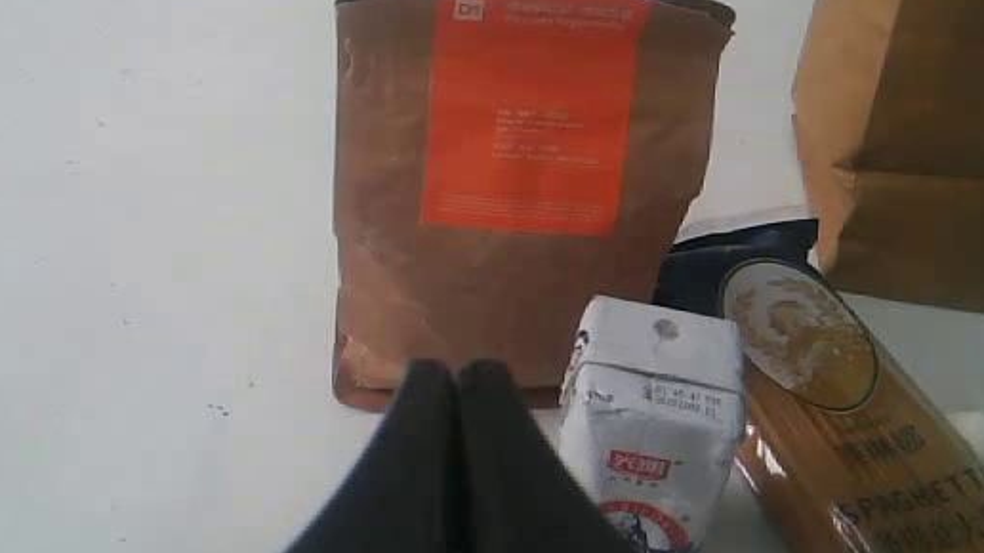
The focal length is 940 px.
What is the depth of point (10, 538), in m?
0.317
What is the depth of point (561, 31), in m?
0.292
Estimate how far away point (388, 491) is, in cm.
8.5
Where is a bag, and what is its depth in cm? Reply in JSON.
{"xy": [525, 126], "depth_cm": 30.2}
